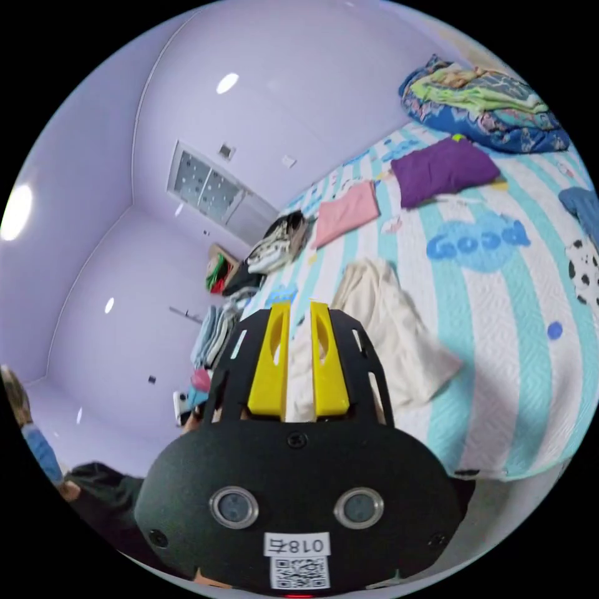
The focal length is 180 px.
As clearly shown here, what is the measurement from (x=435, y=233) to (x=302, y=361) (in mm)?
483

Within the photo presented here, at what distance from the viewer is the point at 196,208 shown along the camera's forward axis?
1.831 metres

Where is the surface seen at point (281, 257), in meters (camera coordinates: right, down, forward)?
(-0.092, -0.234, 0.827)

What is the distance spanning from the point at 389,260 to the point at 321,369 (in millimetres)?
431

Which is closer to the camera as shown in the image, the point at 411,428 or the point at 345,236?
the point at 411,428

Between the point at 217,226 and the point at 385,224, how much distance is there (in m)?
2.199

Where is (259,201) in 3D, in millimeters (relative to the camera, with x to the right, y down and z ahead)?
(-415, -1061, 1581)

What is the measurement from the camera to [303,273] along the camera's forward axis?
69.8 centimetres

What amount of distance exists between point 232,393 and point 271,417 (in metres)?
0.018

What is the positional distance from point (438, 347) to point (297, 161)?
1528mm

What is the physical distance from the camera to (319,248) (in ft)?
2.259

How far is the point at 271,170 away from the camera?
1.247 metres

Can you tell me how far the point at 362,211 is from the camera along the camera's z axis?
581 millimetres

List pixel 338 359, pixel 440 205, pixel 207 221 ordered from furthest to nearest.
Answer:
pixel 207 221 → pixel 440 205 → pixel 338 359

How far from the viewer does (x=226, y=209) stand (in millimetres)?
1778

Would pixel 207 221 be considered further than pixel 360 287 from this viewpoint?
Yes

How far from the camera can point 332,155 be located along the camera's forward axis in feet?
3.307

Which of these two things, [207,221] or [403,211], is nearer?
[403,211]

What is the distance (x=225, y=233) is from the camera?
2.094 m

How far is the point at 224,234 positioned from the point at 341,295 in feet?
7.153

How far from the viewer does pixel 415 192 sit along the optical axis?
1.239ft

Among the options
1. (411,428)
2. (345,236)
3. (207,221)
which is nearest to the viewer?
(411,428)

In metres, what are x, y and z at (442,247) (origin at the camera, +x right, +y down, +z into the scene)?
(0.321, -0.133, 0.310)
